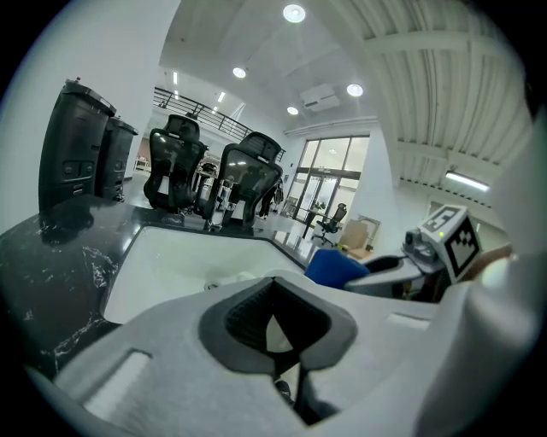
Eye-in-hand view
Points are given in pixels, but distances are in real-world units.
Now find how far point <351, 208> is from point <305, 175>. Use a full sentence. Measured in 3D, the distance from point <305, 175> to point <351, 208> is 2.85 m.
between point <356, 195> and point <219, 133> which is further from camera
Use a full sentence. Between point <219, 133> and point <356, 195>, the one that lies farther from the camera is point <219, 133>.
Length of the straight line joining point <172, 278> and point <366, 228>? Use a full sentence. The distance of point <172, 278> from point <366, 228> is about 4.33 m.
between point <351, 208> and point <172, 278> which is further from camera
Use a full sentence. For point <351, 208> versus point <172, 278>, the deeper object is point <351, 208>.
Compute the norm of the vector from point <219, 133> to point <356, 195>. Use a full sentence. The Euclidean distance from point <219, 133> to point <356, 195> measures 5.72 m.
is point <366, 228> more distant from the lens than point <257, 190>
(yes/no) Yes.
